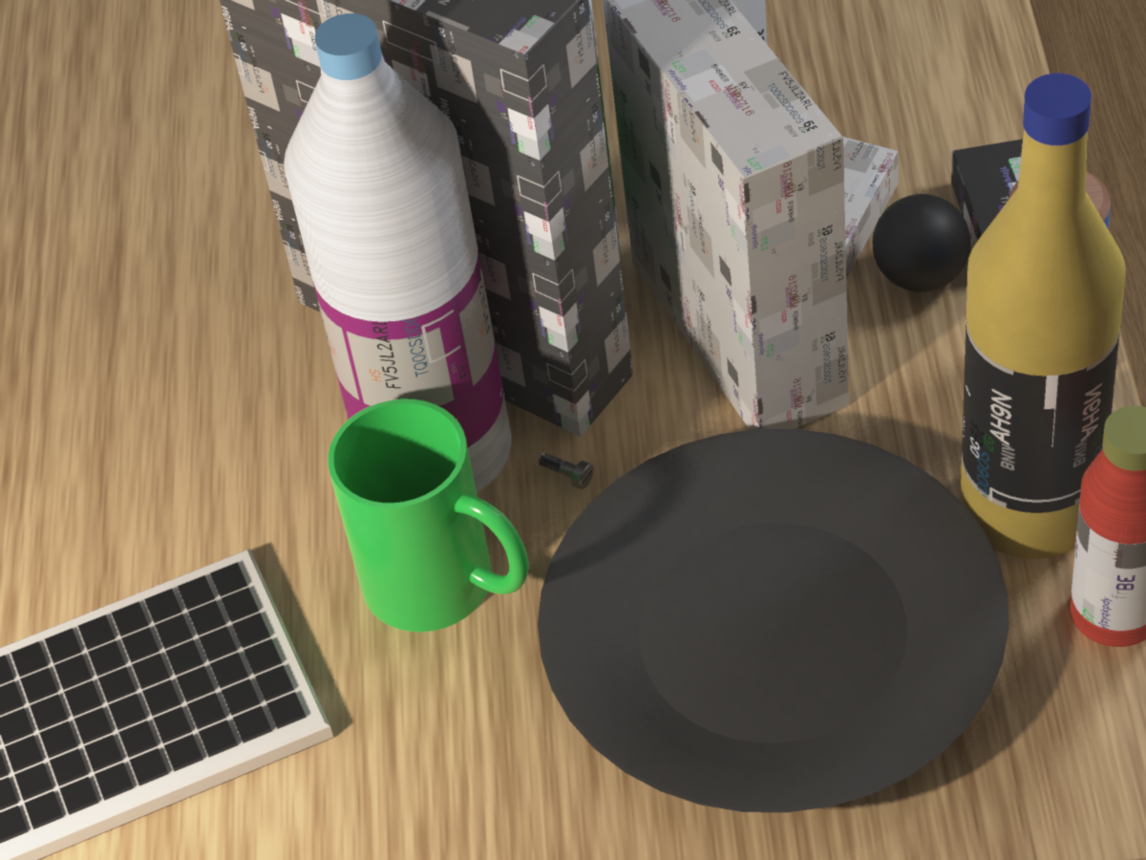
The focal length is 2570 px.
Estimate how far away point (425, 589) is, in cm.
135.5
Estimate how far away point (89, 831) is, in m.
1.315
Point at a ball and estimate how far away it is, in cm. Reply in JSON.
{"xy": [921, 243], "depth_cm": 146.3}
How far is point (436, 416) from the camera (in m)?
1.343
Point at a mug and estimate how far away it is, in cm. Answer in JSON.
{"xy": [425, 536], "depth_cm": 132.2}
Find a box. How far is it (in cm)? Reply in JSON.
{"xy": [733, 204], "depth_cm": 131.3}
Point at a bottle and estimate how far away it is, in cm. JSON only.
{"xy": [394, 244], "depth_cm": 127.8}
